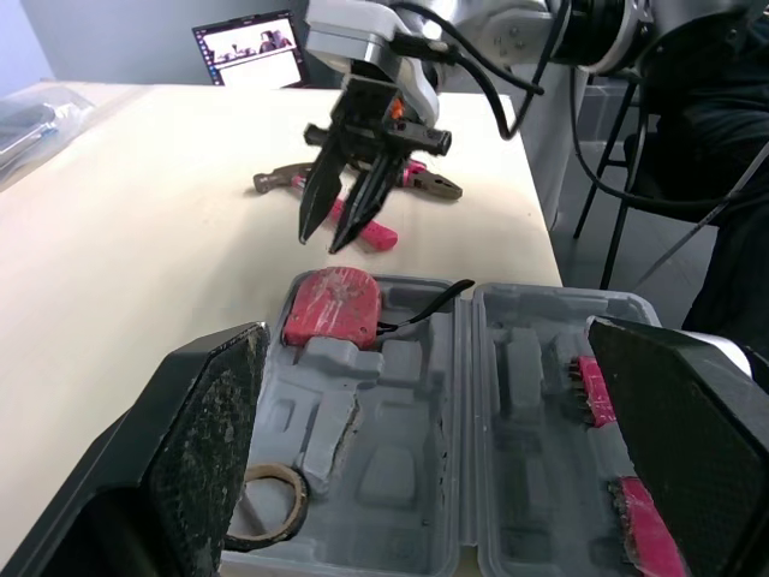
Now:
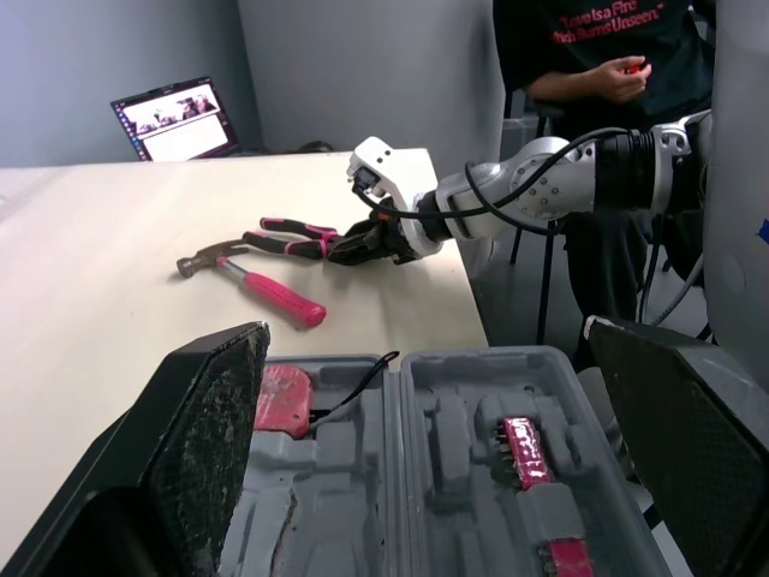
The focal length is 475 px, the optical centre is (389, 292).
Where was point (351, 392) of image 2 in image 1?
[420, 313]
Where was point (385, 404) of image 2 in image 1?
[455, 328]
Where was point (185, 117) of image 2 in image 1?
[262, 50]
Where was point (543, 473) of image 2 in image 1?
hidden
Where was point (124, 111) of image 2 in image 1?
[204, 38]
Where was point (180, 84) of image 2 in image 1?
[261, 16]
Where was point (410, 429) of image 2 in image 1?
[479, 355]
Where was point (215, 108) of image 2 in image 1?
[291, 45]
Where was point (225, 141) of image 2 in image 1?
[298, 79]
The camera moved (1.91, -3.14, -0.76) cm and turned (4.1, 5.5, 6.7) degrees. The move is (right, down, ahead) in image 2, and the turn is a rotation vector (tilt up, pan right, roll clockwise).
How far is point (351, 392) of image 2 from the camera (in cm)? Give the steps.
In image 1: (420, 313)
Lens distortion: small
With the camera's turn undone = (420, 313) rotated by (-4.1, -5.5, -6.7) degrees = (379, 346)
Shift in y = 346 - 392 = -46 px
Pixels from centre = 346 - 292 = 54 px
Depth = (focal length * move down - pixels from centre * move ahead) / shift = (475 * (-3.14) - 54 * (-0.76)) / (-46) = (-1491.5 - (-41.04)) / (-46) = -1450.46 / (-46) = 31.5 cm
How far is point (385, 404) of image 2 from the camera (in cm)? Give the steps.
In image 1: (455, 328)
Lens distortion: small
With the camera's turn undone = (455, 328) rotated by (-4.1, -5.5, -6.7) degrees = (415, 357)
Shift in y = 357 - 404 = -47 px
Pixels from centre = 357 - 292 = 65 px
Depth = (focal length * move down - pixels from centre * move ahead) / shift = (475 * (-3.14) - 65 * (-0.76)) / (-47) = (-1491.5 - (-49.4)) / (-47) = -1442.1 / (-47) = 30.7 cm
